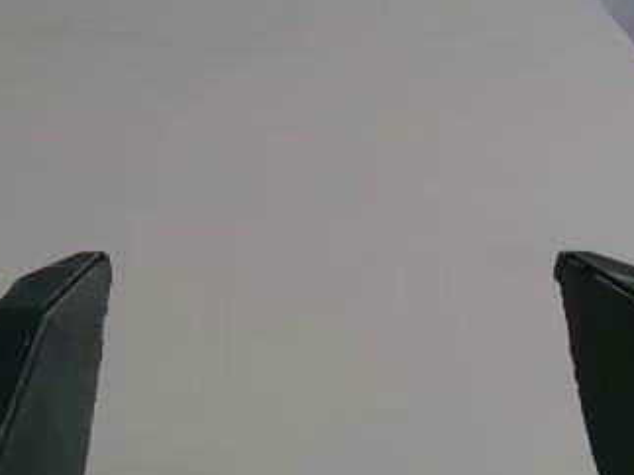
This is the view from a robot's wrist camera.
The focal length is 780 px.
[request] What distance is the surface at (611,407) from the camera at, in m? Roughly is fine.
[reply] 0.11 metres
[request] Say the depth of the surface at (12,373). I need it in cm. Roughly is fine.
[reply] 9 centimetres
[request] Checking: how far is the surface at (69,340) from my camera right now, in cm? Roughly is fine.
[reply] 10 centimetres
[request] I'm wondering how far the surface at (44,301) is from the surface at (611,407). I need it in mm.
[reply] 77 millimetres
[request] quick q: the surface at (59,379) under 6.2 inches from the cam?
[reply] yes
